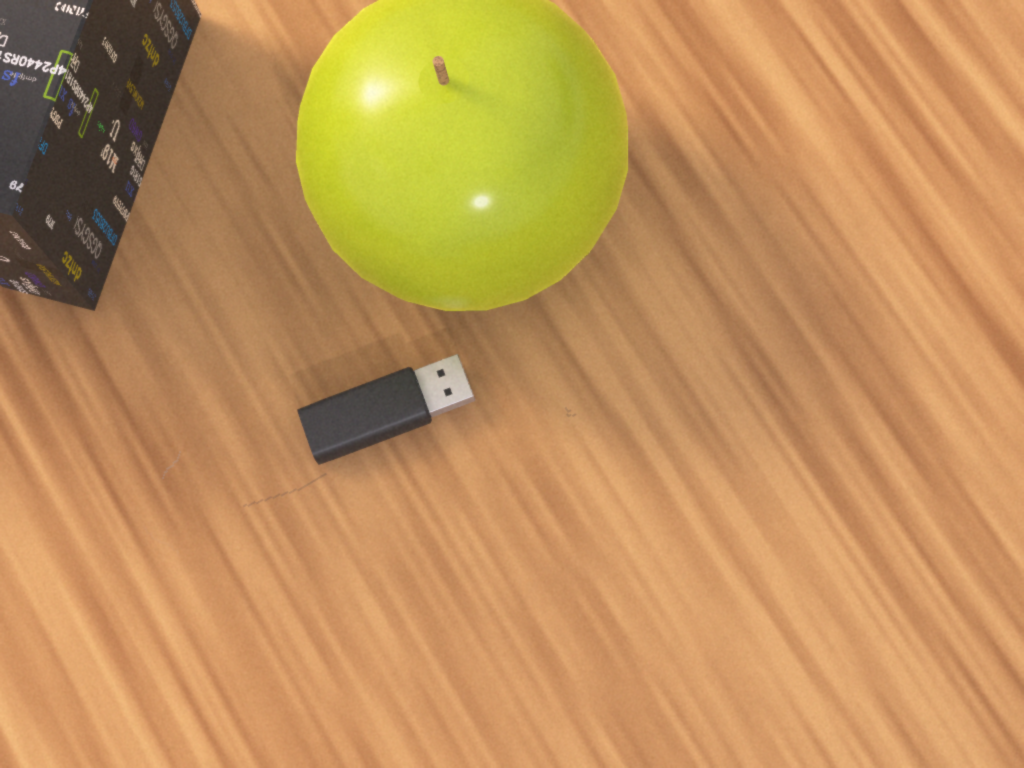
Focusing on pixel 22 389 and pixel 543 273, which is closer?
pixel 543 273

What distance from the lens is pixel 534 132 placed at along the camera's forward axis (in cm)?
49.0

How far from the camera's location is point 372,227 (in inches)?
19.61

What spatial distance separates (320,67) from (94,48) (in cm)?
5.6

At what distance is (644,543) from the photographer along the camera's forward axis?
0.530m

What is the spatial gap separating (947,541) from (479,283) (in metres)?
0.130

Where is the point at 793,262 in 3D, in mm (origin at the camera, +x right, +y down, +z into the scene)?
(71, -31, 547)

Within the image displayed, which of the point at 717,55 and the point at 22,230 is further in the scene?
the point at 717,55

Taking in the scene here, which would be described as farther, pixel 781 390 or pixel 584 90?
pixel 781 390

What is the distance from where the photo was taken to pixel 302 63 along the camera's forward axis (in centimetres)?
57.6

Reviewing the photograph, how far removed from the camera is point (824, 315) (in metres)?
0.543

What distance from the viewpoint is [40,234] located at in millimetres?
514

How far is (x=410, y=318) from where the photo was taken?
1.813 ft

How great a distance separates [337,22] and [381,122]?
98 millimetres

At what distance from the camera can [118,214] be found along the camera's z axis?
0.560 meters

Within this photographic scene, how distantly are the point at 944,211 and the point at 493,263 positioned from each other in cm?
12.5

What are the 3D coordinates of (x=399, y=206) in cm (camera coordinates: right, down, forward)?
(-2.6, -4.0, 49.2)
